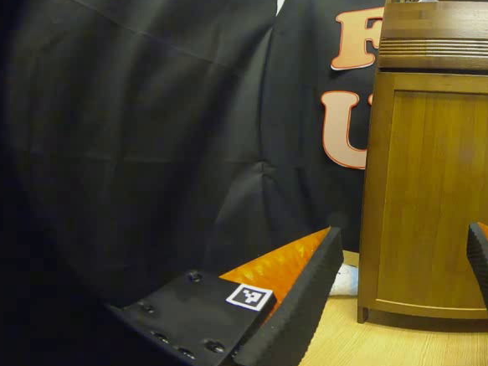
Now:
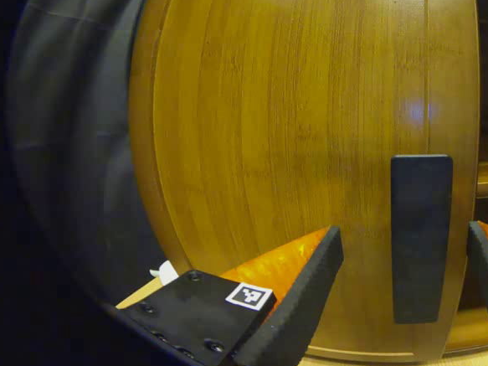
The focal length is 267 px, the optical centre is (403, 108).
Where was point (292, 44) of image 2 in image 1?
[471, 143]
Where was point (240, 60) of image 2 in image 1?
[447, 148]
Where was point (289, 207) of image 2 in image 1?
[462, 210]
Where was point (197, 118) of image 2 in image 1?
[421, 171]
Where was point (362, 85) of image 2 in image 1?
out of view
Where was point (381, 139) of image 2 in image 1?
out of view
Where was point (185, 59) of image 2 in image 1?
[412, 143]
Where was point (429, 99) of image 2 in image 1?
out of view
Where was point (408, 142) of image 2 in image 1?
out of view
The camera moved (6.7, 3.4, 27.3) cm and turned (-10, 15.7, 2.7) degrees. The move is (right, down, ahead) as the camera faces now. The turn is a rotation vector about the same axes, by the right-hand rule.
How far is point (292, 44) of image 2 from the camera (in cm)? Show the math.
In image 1: (471, 143)
Lens distortion: too large to triangulate
Depth ~ 16.1 cm
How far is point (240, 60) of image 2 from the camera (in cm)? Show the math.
In image 1: (447, 148)
Lens distortion: too large to triangulate
Depth ~ 15.8 cm
